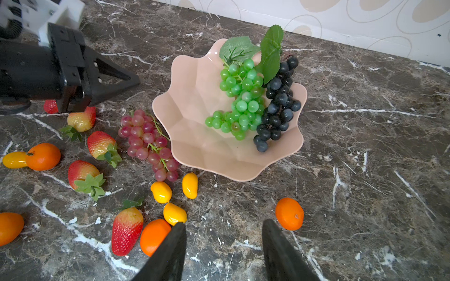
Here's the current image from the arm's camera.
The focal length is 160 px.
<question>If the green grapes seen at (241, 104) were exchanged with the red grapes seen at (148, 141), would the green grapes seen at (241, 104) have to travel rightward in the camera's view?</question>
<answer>no</answer>
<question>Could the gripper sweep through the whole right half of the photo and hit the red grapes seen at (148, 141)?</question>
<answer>no</answer>
